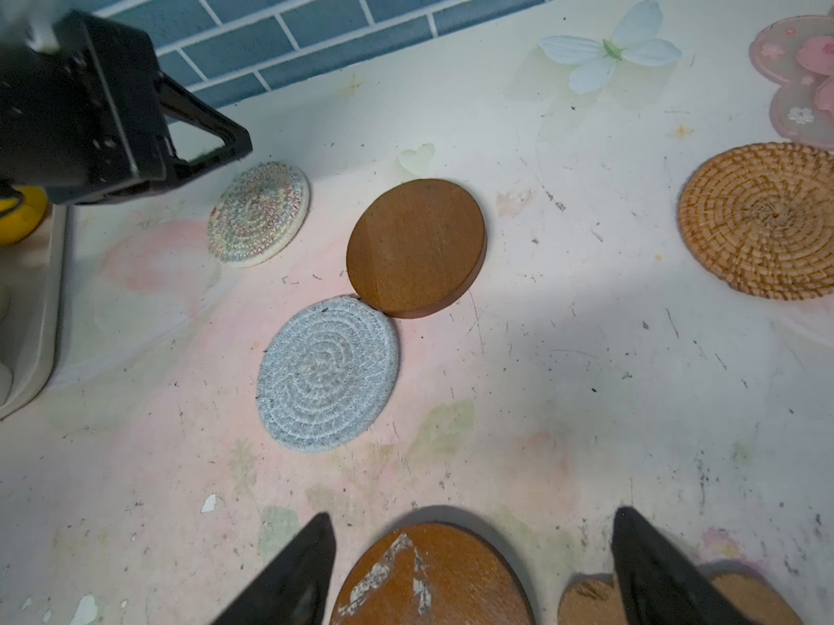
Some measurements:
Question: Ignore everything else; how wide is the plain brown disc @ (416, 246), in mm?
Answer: The plain brown disc @ (416, 246): about 110 millimetres.

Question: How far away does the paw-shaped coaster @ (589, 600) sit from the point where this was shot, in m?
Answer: That's 0.170 metres.

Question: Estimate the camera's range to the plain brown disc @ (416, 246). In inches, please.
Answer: It's roughly 10.4 inches from the lens.

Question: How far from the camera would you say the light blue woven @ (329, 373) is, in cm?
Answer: About 24.9 centimetres.

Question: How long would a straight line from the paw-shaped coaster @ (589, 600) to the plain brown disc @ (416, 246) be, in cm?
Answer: That's roughly 22.4 centimetres.

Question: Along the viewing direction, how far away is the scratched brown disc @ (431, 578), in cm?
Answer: That's 18.5 centimetres.

